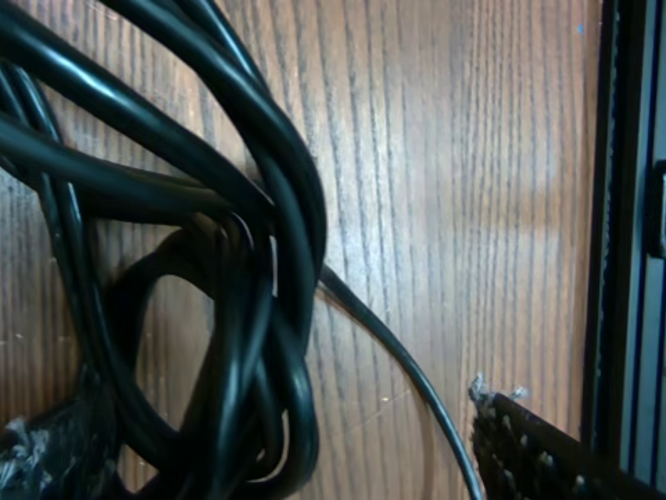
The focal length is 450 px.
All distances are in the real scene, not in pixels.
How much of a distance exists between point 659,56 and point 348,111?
160 mm

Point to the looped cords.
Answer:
[232, 278]

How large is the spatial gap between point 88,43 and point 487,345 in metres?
0.188

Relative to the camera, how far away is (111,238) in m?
0.125

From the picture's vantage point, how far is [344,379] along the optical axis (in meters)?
0.169

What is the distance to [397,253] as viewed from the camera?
17.6 cm

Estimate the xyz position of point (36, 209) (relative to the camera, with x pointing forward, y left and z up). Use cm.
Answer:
(11.5, 7.9, 1.1)

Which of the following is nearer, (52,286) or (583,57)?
(52,286)

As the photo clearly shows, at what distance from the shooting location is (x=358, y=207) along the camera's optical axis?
0.166 meters

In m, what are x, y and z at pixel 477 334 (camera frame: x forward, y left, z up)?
(0.201, -0.063, -0.037)

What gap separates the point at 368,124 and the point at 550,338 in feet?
0.459

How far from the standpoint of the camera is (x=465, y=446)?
0.201m

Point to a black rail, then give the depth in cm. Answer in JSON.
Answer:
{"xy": [648, 111], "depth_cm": 21.6}

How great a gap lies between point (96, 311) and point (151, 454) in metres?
0.043

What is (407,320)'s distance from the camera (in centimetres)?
18.1

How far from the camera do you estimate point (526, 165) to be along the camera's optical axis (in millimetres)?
207

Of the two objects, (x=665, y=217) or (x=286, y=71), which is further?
(x=665, y=217)

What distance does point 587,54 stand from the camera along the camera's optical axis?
0.222 m

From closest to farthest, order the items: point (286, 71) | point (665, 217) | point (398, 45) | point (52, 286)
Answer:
point (52, 286) → point (286, 71) → point (398, 45) → point (665, 217)
